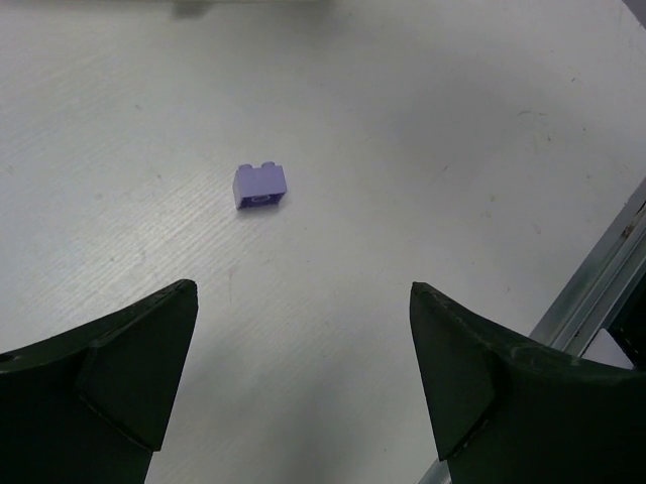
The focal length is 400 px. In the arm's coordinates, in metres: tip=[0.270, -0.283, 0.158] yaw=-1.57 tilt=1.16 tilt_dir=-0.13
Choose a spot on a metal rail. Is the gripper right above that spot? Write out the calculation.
Metal rail: at (596, 282)
Spot straight below the gripper: (252, 316)
Error right in the image ≈ 0.322 m
Error up in the image ≈ 0.039 m
Image right, in the arm's axes = (cos(yaw), sin(yaw)) = (cos(-1.57), sin(-1.57)) = (0.001, -1.000)
Image up, in the arm's axes = (-sin(yaw), cos(yaw)) = (1.000, 0.001)
Move = error right × image right + error up × image up = 0.322 × (0.001, -1.000) + 0.039 × (1.000, 0.001) = (0.039, -0.322) m
Target = tip + move = (0.270, -0.283) + (0.039, -0.322) = (0.309, -0.605) m
Length of the move = √(0.039² + (-0.322)²) = 0.324 m
Lined up (within 0.02 m)? 0.324 ≥ 0.02, so no
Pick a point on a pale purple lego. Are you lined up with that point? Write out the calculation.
Pale purple lego: at (261, 188)
Spot straight below the gripper: (252, 316)
Error right in the image ≈ -0.002 m
Error up in the image ≈ 0.082 m
Image right, in the arm's axes = (cos(yaw), sin(yaw)) = (cos(-1.57), sin(-1.57)) = (0.001, -1.000)
Image up, in the arm's axes = (-sin(yaw), cos(yaw)) = (1.000, 0.001)
Move = error right × image right + error up × image up = -0.002 × (0.001, -1.000) + 0.082 × (1.000, 0.001) = (0.082, 0.002) m
Target = tip + move = (0.270, -0.283) + (0.082, 0.002) = (0.352, -0.281) m
Length of the move = √(0.082² + 0.002²) = 0.082 m
Lined up (within 0.02 m)? 0.082 ≥ 0.02, so no
